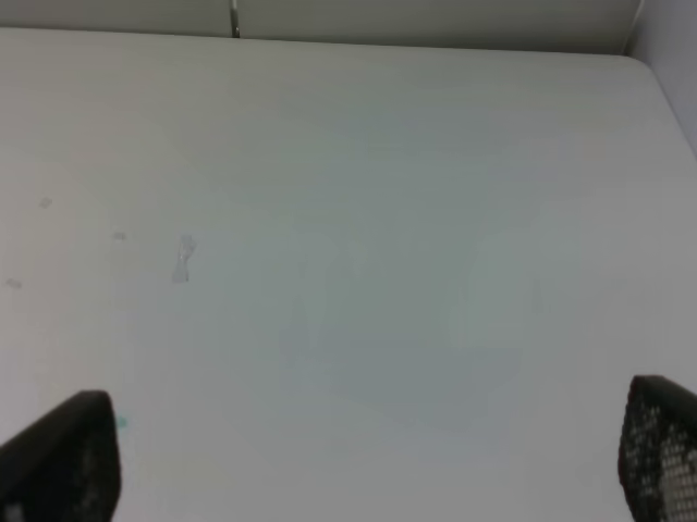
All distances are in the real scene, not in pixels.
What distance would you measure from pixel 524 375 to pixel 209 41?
44.3cm

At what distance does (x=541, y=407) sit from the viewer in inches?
16.27

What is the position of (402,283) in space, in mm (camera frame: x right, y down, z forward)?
(36, 14, 471)

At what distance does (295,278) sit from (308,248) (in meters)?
0.03

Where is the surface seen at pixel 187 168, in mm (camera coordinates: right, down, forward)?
(-132, -77, 536)

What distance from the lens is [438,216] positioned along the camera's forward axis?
517 millimetres

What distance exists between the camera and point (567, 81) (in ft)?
2.12

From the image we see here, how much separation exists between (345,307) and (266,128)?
0.20 m

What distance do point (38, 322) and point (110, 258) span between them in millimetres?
65

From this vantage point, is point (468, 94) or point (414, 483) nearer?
point (414, 483)

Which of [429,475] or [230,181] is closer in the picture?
[429,475]

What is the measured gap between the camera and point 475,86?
0.63 meters

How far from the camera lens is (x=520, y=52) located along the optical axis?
2.206 ft

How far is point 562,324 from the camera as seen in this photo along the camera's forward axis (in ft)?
1.49

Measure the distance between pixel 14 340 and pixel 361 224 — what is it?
0.813 ft

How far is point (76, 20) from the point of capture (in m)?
0.66

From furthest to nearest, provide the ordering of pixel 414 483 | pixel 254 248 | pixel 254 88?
pixel 254 88 → pixel 254 248 → pixel 414 483

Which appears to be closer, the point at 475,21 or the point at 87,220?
the point at 87,220

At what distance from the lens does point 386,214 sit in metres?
0.52

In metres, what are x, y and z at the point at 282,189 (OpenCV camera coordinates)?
(-0.055, -0.058, 0.526)

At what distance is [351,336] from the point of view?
1.442ft

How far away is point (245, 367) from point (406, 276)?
132 mm

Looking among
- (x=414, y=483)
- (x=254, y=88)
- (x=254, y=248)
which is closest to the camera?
(x=414, y=483)
